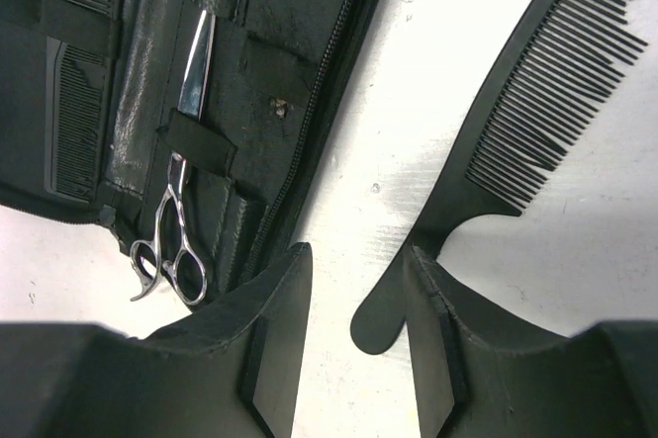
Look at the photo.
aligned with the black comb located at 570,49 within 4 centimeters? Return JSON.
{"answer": false}
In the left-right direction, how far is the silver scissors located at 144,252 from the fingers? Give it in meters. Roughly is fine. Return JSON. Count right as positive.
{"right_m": -0.12}
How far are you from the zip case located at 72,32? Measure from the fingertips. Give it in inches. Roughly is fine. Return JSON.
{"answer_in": 7}
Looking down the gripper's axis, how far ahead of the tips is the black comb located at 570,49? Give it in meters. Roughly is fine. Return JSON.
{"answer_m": 0.04}
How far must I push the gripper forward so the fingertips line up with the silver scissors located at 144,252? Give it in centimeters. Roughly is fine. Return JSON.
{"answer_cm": 5}
